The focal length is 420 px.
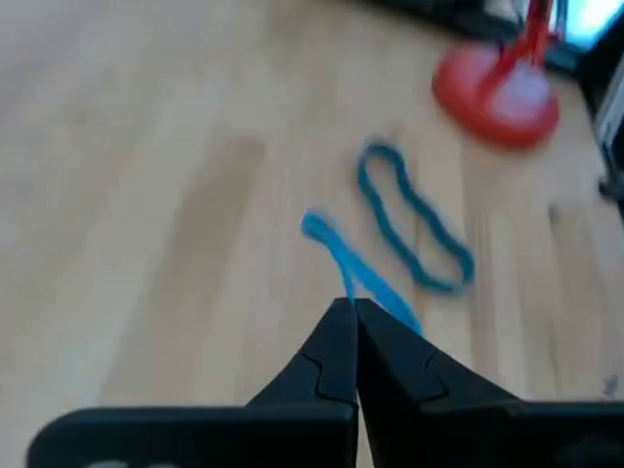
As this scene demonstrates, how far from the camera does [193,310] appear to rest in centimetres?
27.6

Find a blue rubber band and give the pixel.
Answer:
[363,278]

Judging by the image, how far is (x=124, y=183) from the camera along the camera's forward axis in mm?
310

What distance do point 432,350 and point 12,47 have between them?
42.6 cm

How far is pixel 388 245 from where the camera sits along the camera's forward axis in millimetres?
346

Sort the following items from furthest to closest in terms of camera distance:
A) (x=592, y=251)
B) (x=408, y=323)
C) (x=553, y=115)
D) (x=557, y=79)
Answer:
(x=557, y=79)
(x=553, y=115)
(x=592, y=251)
(x=408, y=323)

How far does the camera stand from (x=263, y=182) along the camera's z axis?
0.34 metres

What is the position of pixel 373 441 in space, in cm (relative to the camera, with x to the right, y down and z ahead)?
(1.2, 4.2, 8.4)

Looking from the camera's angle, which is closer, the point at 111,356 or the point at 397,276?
the point at 111,356

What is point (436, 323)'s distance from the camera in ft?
1.05

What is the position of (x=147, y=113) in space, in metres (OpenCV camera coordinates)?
(-0.138, -0.101, 0.351)

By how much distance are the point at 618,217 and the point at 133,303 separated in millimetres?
481

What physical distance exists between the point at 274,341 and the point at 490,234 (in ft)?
0.74

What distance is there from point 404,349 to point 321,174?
30.0 cm

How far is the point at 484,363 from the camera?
1.023 ft

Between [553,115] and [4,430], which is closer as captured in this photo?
[4,430]

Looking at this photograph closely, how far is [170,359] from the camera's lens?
0.26 m

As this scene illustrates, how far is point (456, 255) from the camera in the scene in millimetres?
358
